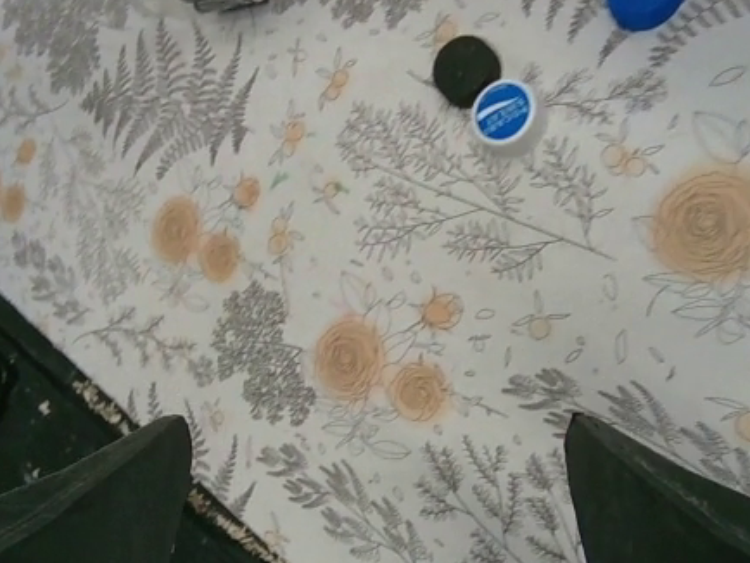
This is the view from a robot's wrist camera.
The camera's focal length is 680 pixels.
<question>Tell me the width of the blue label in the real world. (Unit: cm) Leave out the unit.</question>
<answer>2.4</answer>
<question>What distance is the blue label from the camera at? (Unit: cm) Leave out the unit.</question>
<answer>28.8</answer>
